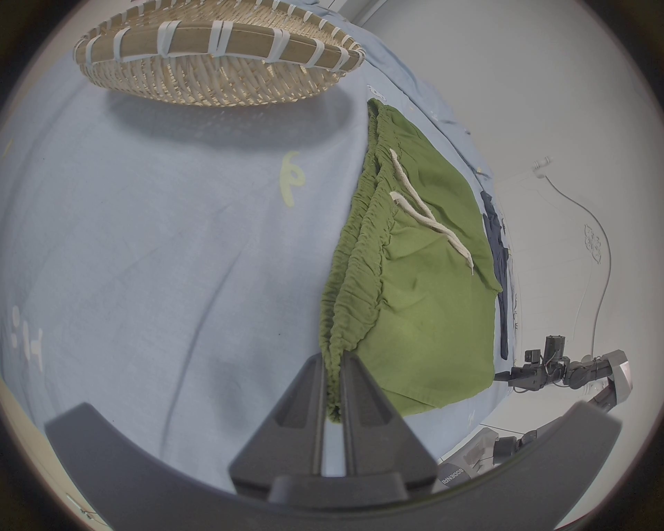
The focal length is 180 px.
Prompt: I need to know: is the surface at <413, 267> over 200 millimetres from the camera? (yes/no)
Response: No

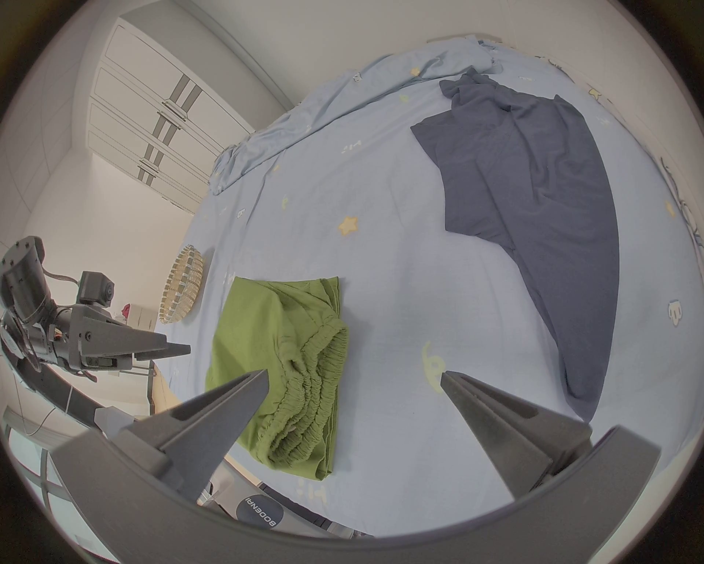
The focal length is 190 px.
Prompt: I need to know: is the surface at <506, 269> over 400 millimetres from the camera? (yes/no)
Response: No

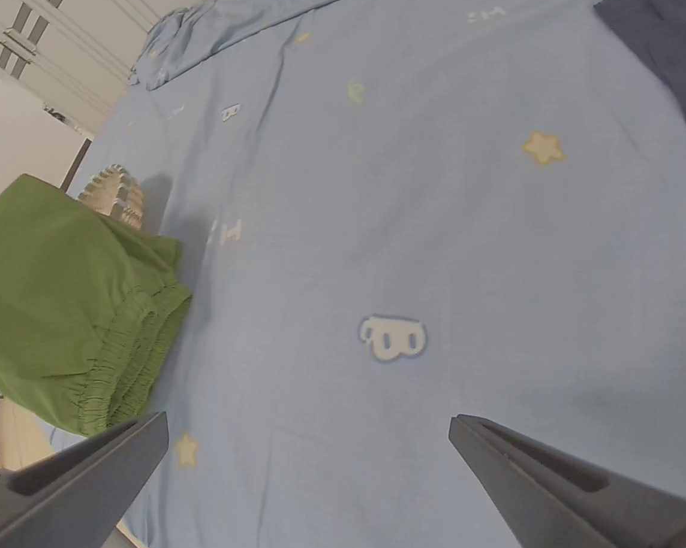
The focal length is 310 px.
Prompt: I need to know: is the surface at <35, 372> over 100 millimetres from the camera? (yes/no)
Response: Yes

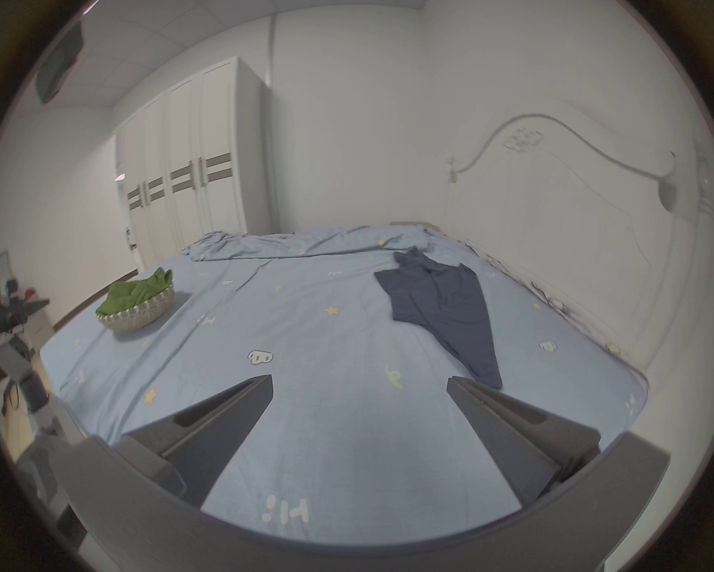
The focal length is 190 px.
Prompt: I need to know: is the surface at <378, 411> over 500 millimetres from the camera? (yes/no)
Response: No

